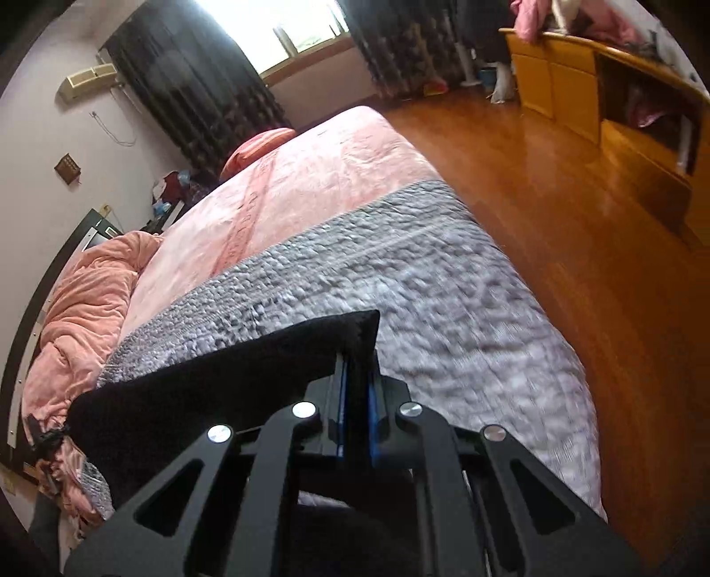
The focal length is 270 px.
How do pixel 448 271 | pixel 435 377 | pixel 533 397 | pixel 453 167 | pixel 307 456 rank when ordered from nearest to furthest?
1. pixel 307 456
2. pixel 533 397
3. pixel 435 377
4. pixel 448 271
5. pixel 453 167

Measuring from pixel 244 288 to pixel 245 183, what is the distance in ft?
2.48

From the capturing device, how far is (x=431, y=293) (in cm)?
38.1

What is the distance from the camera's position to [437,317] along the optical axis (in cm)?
35.6

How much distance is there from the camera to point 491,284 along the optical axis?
0.35m

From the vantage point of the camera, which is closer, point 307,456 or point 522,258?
point 307,456

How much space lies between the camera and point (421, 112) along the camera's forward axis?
2.07 m

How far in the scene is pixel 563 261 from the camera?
0.79 meters

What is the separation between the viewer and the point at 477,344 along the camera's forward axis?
1.023ft

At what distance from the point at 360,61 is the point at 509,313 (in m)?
3.10

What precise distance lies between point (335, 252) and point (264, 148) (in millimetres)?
1497

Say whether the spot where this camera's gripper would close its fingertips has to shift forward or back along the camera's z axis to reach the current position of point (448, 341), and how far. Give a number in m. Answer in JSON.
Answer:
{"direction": "forward", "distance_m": 0.200}

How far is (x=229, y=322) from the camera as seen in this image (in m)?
0.54

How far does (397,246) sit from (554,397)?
34.0 cm

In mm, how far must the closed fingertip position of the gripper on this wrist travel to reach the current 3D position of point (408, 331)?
245

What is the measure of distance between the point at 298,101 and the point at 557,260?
2.86 metres

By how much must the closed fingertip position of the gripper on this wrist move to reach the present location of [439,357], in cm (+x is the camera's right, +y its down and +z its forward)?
(10.6, 4.6, 19.4)

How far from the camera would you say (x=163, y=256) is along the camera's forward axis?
3.693ft

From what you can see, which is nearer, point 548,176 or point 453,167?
point 548,176

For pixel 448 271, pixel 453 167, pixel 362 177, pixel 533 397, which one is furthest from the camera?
pixel 453 167

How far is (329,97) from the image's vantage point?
2441mm

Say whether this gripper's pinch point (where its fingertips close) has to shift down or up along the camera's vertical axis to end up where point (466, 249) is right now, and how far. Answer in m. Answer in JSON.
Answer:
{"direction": "up", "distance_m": 0.102}

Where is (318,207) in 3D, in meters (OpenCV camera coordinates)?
(-0.091, -0.210, 0.663)

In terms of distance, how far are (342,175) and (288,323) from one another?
46.9cm

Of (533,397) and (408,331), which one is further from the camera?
(408,331)

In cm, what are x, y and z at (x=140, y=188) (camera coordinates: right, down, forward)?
(-208.4, -99.8, 190.7)

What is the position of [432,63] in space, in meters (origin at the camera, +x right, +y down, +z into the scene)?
(0.872, -2.531, 2.136)
